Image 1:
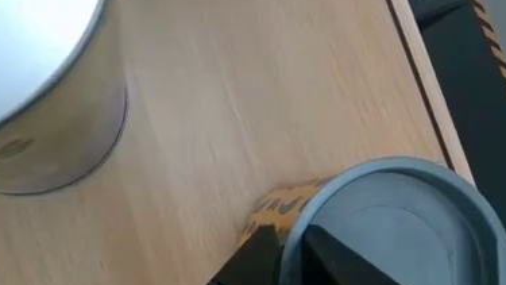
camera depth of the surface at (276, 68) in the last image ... 17.7 cm
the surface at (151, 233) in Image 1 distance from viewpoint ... 15.4 cm
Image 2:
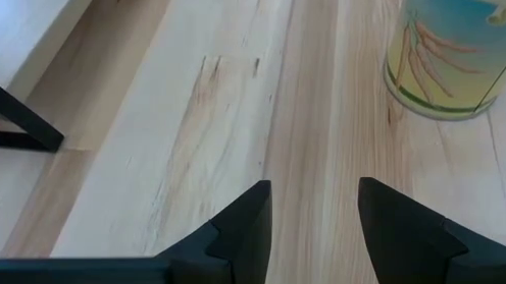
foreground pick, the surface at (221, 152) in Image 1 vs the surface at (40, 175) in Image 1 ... The surface at (40, 175) in Image 1
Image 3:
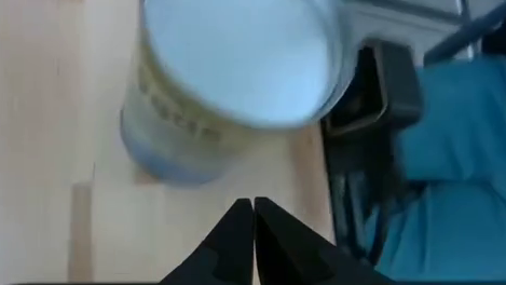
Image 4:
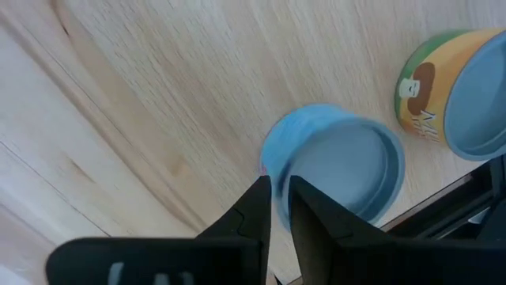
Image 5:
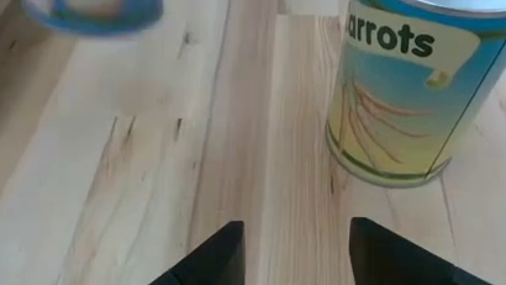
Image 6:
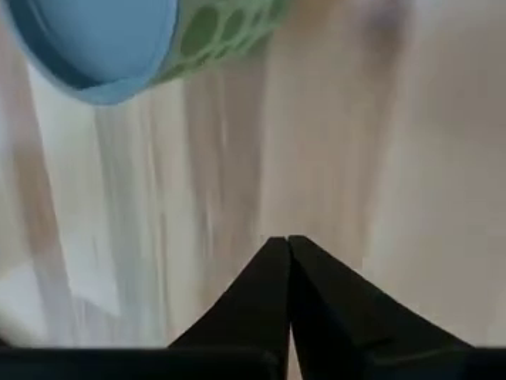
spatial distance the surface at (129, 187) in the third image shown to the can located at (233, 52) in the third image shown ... 9.3 cm
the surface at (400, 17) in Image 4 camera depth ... 13.2 cm
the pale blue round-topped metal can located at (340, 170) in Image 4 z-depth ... 13.0 cm
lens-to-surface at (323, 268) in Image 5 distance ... 17.2 cm
